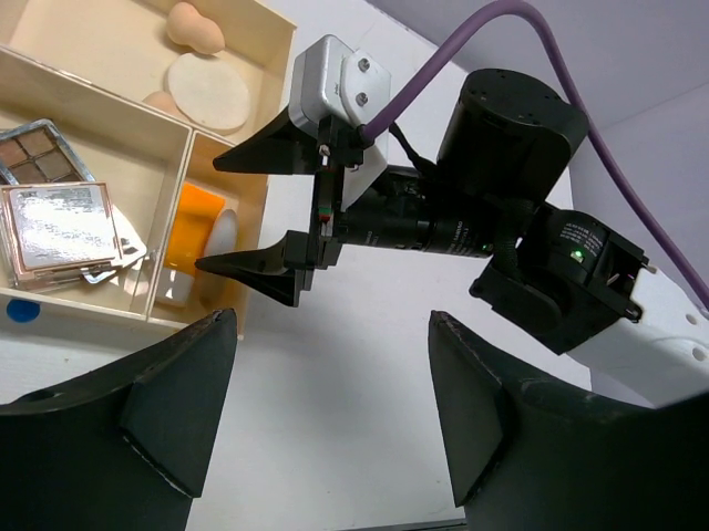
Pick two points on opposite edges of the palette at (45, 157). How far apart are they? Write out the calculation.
Actual size: about 4.9 cm
Opposite edges: (44, 119), (47, 181)
Size in the image = sqrt((47 - 44)^2 + (181 - 119)^2) = 62 px
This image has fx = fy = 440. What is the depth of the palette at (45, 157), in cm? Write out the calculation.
Distance = focal length * actual size / size in the image = 440 * 4.9 / 62 = 34.8 cm
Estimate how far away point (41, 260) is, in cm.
31.1
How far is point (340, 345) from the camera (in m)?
0.487
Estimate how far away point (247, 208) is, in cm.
42.2
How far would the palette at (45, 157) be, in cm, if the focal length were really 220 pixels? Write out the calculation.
Distance = focal length * actual size / size in the image = 220 * 4.9 / 62 = 17.4 cm
